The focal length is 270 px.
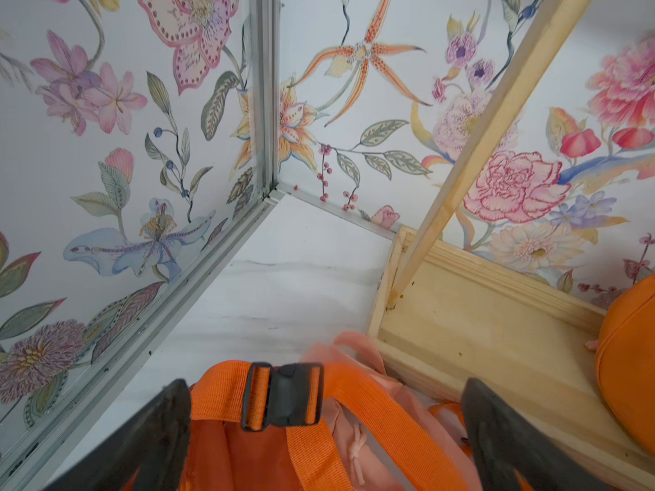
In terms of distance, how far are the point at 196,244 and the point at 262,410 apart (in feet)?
1.257

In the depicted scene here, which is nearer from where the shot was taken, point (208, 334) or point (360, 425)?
point (360, 425)

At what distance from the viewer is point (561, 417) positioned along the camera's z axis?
0.390 meters

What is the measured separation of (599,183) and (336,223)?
1.363 ft

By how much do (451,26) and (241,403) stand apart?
1.508 ft

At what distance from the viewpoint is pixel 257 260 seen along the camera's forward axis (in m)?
0.475

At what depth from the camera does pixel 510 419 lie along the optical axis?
74mm

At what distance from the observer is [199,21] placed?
333 millimetres

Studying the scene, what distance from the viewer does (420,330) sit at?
0.436 metres

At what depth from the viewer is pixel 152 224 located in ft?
1.305

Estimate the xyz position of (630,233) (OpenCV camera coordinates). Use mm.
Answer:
(472, -18, 428)

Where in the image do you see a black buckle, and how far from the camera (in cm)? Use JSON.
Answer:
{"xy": [281, 395], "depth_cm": 21.0}

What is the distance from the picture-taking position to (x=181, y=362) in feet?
1.194

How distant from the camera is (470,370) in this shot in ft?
1.345

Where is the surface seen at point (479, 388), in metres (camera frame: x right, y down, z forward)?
(0.047, 0.042, 0.087)

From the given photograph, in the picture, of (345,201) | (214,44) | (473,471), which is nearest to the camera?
(473,471)

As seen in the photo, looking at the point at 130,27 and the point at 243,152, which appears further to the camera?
the point at 243,152

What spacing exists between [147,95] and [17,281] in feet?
0.726
